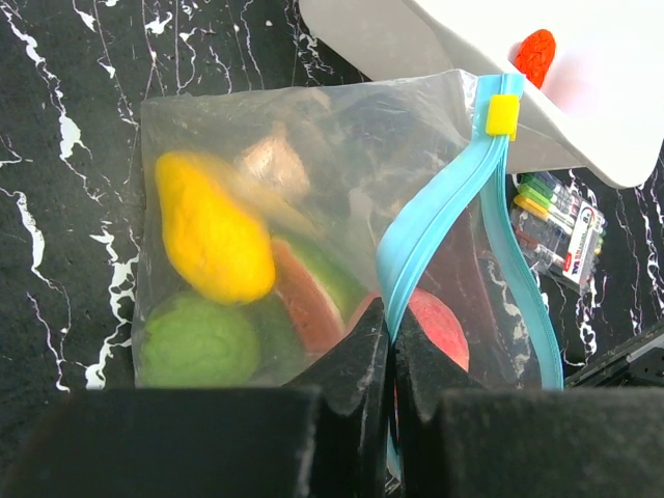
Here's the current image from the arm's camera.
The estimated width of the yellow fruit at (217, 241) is 5.8 centimetres.
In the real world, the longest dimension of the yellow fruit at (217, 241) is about 9.6 centimetres.
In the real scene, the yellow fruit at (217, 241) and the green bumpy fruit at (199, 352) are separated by 6.8 centimetres, point to point.
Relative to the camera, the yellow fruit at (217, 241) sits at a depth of 26.6 centimetres.
